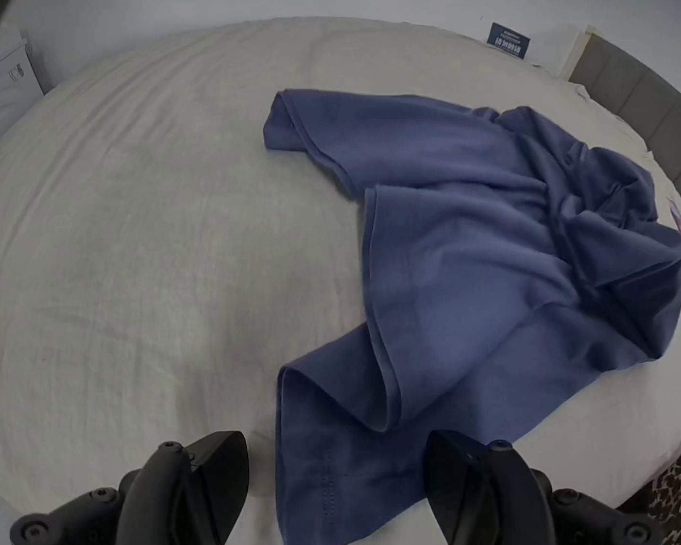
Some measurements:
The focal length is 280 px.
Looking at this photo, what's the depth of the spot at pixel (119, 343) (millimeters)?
108
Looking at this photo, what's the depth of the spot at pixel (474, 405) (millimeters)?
133
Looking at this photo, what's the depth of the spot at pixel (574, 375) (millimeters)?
111
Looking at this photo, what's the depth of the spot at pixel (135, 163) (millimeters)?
176
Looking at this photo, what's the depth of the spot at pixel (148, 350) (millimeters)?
108
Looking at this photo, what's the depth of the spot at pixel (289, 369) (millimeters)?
103
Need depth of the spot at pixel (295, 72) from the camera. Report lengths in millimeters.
264
